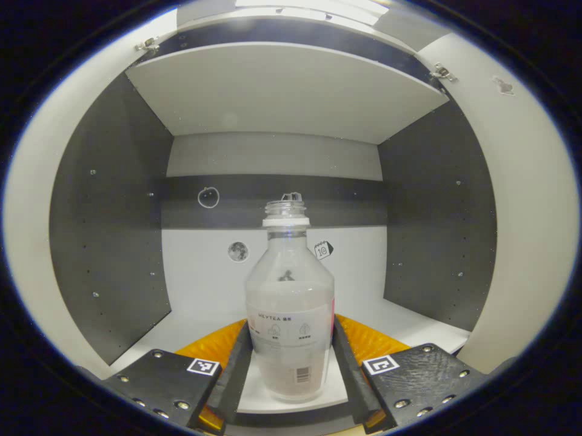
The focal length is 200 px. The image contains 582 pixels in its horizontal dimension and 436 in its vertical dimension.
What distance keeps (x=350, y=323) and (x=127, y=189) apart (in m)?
0.31

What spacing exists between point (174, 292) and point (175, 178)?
25.1cm

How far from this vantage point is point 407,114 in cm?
26.4

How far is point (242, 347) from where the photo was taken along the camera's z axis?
100mm

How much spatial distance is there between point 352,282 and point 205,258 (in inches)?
11.81

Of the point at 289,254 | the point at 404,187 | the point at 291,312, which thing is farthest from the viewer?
the point at 404,187

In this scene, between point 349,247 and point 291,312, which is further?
point 349,247

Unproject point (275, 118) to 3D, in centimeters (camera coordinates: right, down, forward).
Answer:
(-2.7, -20.8, 31.2)

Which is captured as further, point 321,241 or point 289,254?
point 321,241

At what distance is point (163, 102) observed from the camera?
208 mm

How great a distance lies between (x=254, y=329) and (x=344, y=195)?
0.34m

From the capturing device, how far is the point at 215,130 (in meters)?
0.33

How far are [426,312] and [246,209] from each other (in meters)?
0.42

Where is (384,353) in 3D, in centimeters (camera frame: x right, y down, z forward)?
(5.6, 9.0, 7.7)

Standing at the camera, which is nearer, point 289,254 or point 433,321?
point 289,254

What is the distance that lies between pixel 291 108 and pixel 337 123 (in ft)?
0.34

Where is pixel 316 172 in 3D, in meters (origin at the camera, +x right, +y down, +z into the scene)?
(0.051, -0.103, 0.377)

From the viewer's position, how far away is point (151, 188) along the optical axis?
0.26 metres

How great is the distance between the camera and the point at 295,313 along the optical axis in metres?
0.10

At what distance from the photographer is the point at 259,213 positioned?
34.8 centimetres

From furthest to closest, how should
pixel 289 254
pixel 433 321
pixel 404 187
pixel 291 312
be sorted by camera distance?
1. pixel 404 187
2. pixel 433 321
3. pixel 289 254
4. pixel 291 312

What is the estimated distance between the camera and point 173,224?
1.019 ft

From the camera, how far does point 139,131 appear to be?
194mm
